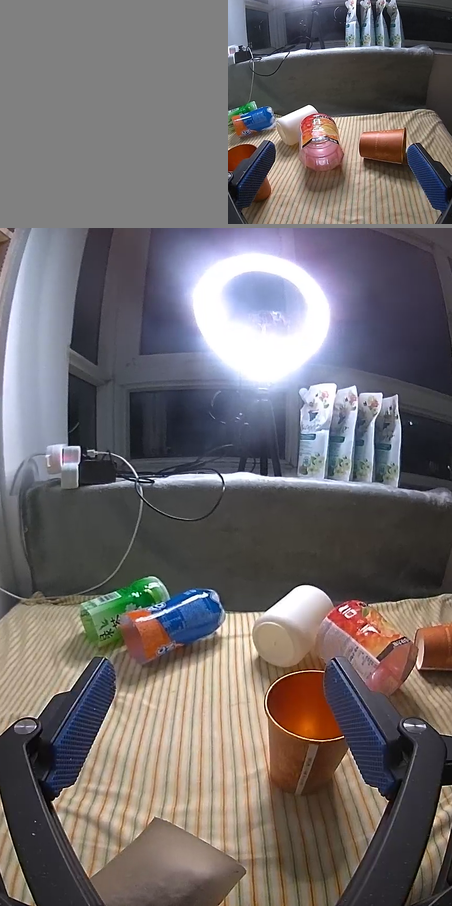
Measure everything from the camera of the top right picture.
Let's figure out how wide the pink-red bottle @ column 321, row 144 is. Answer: around 0.072 meters
